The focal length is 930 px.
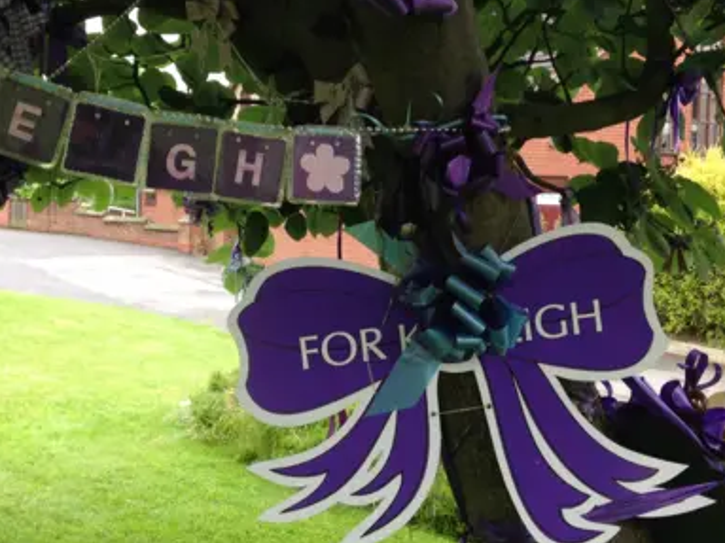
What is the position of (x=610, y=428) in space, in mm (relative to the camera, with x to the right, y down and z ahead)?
(425, 268, 1598)

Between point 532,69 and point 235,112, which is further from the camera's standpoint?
point 532,69

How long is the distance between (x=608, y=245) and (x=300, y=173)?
0.41 m

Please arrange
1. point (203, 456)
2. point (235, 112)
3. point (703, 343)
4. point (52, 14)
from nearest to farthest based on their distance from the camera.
point (52, 14), point (235, 112), point (203, 456), point (703, 343)

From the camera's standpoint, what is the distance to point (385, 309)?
123 cm

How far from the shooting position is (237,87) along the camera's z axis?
7.74 ft

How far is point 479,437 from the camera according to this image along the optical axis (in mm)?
1448

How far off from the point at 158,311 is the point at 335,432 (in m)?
12.5

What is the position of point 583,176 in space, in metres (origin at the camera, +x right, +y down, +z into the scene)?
(0.53, -0.23, 2.23)

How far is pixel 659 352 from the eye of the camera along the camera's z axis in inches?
47.6

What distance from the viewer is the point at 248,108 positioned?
8.20ft

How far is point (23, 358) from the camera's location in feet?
30.7

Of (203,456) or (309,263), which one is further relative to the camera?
(203,456)

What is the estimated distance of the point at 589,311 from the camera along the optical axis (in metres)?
1.23

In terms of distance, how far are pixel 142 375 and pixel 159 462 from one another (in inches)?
110

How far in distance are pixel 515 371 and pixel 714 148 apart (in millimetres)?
12847

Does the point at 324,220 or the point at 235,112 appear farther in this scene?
the point at 324,220

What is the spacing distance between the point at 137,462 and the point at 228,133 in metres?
5.61

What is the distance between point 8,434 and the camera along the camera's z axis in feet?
22.3

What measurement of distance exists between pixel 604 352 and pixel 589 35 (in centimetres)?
121

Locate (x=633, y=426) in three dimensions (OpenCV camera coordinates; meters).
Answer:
(0.47, 0.27, 1.61)

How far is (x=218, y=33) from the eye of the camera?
1572 mm

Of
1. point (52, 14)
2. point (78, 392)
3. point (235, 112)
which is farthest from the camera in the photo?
point (78, 392)
